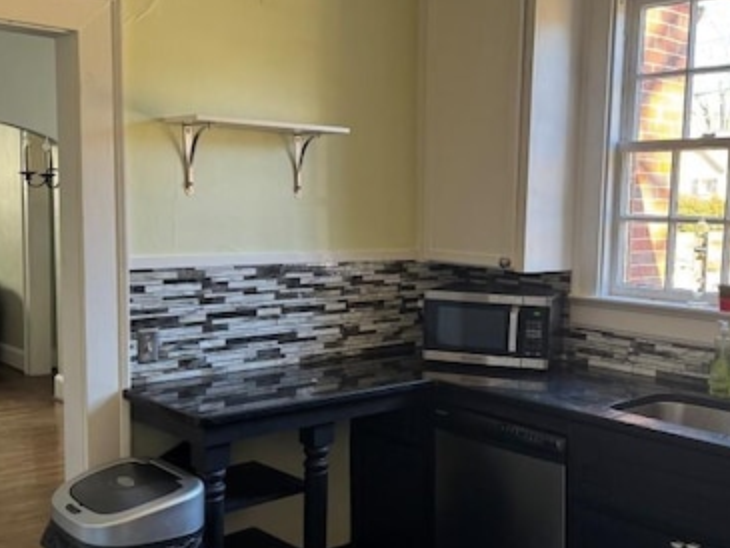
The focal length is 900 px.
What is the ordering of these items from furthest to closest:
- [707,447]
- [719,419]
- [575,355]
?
1. [575,355]
2. [719,419]
3. [707,447]

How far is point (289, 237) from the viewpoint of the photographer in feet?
10.8

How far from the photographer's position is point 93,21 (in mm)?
2784

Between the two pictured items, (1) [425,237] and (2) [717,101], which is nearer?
(2) [717,101]

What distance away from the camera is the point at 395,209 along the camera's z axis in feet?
11.8

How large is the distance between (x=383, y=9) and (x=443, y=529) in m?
1.95

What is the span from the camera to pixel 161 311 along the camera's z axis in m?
2.99

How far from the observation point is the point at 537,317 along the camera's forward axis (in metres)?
3.15

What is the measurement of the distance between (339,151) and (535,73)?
2.58 ft

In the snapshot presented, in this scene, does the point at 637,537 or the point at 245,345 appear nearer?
the point at 637,537

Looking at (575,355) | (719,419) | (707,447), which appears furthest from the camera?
(575,355)

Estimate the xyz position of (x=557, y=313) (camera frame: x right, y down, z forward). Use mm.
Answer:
(722, 146, 3332)

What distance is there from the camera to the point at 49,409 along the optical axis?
634cm

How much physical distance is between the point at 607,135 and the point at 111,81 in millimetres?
1720

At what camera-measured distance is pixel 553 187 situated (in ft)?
10.7

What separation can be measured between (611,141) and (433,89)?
28.6 inches

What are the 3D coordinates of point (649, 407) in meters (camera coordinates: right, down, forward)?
(0.93, 0.44, 2.88)

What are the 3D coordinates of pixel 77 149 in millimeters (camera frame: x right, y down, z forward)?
(-863, -376, 2807)

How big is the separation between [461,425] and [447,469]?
0.59 feet

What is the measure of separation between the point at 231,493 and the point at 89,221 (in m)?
0.96

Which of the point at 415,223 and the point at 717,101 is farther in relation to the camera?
the point at 415,223

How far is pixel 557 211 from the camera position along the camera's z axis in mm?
3292

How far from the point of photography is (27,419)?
606 centimetres
